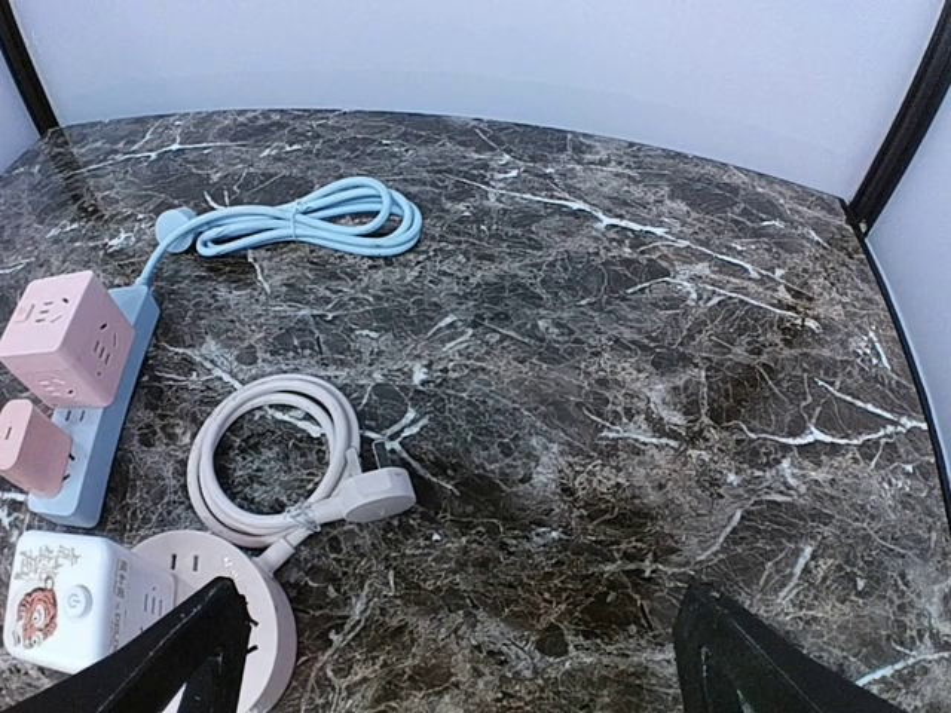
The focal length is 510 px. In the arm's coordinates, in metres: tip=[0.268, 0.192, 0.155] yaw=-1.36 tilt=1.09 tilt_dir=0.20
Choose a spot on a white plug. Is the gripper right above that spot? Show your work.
White plug: at (379, 495)
Spot straight below the gripper: (459, 657)
Error right in the image ~ -0.036 m
Error up in the image ~ 0.070 m
Image right, in the arm's axes = (cos(yaw), sin(yaw)) = (cos(-1.36), sin(-1.36)) = (0.209, -0.978)
Image up, in the arm's axes = (-sin(yaw), cos(yaw)) = (0.978, 0.209)
Move = error right * image right + error up * image up = -0.036 * (0.209, -0.978) + 0.070 * (0.978, 0.209) = (0.061, 0.050) m
New position = tip + move = (0.268, 0.192) + (0.061, 0.050) = (0.329, 0.242) m
Distance to move = sqrt(0.061**2 + 0.050**2) = 0.079 m
Lined up (within 0.02 m)? 0.079 >= 0.02, so no
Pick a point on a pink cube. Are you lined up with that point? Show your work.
Pink cube: at (67, 334)
Spot straight below the gripper: (459, 657)
Error right in the image ~ -0.210 m
Error up in the image ~ 0.126 m
Image right, in the arm's axes = (cos(yaw), sin(yaw)) = (cos(-1.36), sin(-1.36)) = (0.209, -0.978)
Image up, in the arm's axes = (-sin(yaw), cos(yaw)) = (0.978, 0.209)
Move = error right * image right + error up * image up = -0.210 * (0.209, -0.978) + 0.126 * (0.978, 0.209) = (0.079, 0.232) m
New position = tip + move = (0.268, 0.192) + (0.079, 0.232) = (0.347, 0.424) m
Distance to move = sqrt(0.079**2 + 0.232**2) = 0.245 m
Lined up (within 0.02 m)? 0.245 >= 0.02, so no
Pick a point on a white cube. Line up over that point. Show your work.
White cube: at (67, 594)
Spot straight below the gripper: (459, 657)
Error right in the image ~ -0.149 m
Error up in the image ~ -0.003 m
Image right, in the arm's axes = (cos(yaw), sin(yaw)) = (cos(-1.36), sin(-1.36)) = (0.209, -0.978)
Image up, in the arm's axes = (-sin(yaw), cos(yaw)) = (0.978, 0.209)
Move = error right * image right + error up * image up = -0.149 * (0.209, -0.978) + (-0.003) * (0.978, 0.209) = (-0.034, 0.145) m
New position = tip + move = (0.268, 0.192) + (-0.034, 0.145) = (0.234, 0.337) m
Distance to move = sqrt((-0.034)**2 + 0.145**2) = 0.149 m
Lined up before the move (within 0.02 m)? 0.149 >= 0.02, so no
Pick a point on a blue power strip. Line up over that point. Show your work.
Blue power strip: at (104, 431)
Spot straight below the gripper: (459, 657)
Error right in the image ~ -0.216 m
Error up in the image ~ 0.104 m
Image right, in the arm's axes = (cos(yaw), sin(yaw)) = (cos(-1.36), sin(-1.36)) = (0.209, -0.978)
Image up, in the arm's axes = (-sin(yaw), cos(yaw)) = (0.978, 0.209)
Move = error right * image right + error up * image up = -0.216 * (0.209, -0.978) + 0.104 * (0.978, 0.209) = (0.057, 0.233) m
New position = tip + move = (0.268, 0.192) + (0.057, 0.233) = (0.325, 0.425) m
Distance to move = sqrt(0.057**2 + 0.233**2) = 0.240 m
Lined up before the move (within 0.02 m)? 0.240 >= 0.02, so no
